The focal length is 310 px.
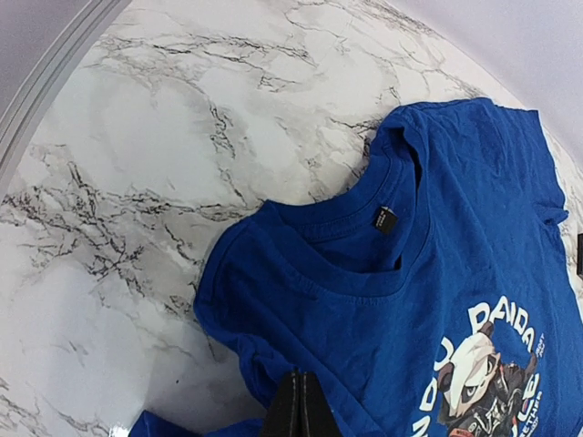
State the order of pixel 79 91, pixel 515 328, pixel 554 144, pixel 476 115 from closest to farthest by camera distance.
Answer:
1. pixel 79 91
2. pixel 515 328
3. pixel 476 115
4. pixel 554 144

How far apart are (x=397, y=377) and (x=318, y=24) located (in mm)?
308

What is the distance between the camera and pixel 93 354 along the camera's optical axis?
14.4cm

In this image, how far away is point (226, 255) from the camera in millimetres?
169

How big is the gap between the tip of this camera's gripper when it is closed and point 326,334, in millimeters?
95

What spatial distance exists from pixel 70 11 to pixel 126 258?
0.754 feet

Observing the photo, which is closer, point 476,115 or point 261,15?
point 261,15

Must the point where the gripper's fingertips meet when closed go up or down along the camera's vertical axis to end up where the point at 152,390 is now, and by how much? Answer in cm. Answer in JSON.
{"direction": "down", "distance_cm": 4.6}

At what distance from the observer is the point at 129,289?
160mm

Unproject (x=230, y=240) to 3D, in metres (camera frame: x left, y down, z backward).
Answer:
(0.037, 0.009, -0.169)

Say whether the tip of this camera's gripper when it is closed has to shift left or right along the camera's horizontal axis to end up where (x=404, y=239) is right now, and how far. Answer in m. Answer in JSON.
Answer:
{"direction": "right", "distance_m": 0.074}

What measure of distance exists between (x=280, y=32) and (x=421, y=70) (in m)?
0.15

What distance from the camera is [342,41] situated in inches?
9.80

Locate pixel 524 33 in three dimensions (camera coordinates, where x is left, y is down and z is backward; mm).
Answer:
(-297, -250, -272)

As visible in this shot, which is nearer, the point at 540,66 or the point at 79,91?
the point at 79,91

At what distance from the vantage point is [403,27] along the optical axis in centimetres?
28.7

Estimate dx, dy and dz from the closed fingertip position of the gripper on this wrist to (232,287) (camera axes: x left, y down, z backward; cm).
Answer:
(3.8, -1.7, -7.7)

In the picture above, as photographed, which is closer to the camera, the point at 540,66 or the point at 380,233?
the point at 380,233

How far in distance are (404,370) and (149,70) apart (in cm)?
28.8

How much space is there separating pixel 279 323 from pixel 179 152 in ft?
0.41

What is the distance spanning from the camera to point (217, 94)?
0.20 meters

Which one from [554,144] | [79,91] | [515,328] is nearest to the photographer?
[79,91]

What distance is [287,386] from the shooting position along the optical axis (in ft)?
0.26

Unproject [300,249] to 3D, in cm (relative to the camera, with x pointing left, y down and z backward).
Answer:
(-0.1, 1.5, -17.7)

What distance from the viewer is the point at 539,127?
0.35 metres

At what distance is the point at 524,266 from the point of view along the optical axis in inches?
10.76

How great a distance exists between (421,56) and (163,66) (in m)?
0.26
